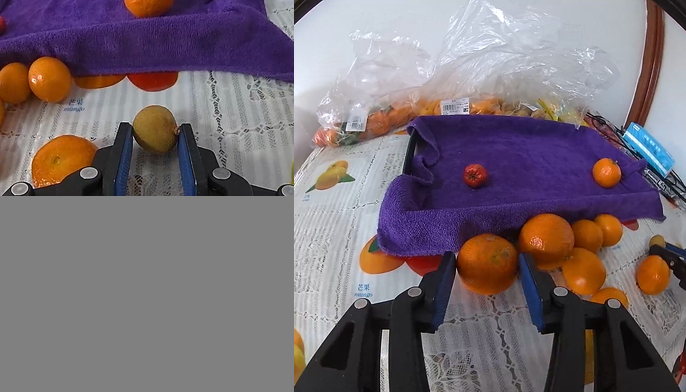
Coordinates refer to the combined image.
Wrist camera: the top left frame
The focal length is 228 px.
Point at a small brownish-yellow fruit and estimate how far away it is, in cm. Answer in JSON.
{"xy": [154, 129], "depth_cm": 10.8}
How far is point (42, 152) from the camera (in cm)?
10.0
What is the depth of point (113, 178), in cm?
7.4
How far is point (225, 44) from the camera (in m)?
0.146
